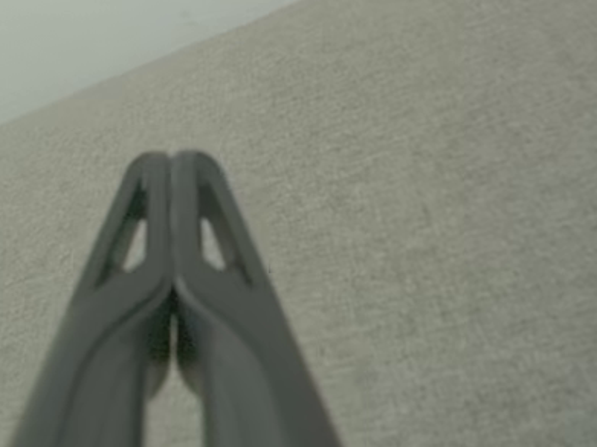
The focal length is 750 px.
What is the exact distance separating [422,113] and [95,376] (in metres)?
0.26

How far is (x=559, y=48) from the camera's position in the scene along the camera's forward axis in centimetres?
30.9

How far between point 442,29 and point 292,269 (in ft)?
0.49

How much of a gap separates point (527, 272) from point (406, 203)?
5.1cm

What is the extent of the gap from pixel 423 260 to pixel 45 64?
531 mm

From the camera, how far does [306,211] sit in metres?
0.29

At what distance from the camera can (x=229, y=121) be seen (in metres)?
0.36

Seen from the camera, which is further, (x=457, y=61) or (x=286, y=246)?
(x=457, y=61)

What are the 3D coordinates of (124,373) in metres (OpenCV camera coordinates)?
(-0.017, 0.015, 0.073)

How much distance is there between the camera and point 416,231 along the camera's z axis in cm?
26.3

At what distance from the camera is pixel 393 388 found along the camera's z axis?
226 millimetres

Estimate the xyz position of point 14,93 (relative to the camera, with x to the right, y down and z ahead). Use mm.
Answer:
(-278, -126, 692)

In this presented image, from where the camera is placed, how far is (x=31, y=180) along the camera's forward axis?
0.40 meters

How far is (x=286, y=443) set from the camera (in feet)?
0.22

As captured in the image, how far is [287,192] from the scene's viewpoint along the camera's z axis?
0.30m

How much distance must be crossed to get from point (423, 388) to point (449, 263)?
0.04m

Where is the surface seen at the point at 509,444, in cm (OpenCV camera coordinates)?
(5.2, 5.5, 20.6)

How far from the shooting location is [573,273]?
0.766 feet
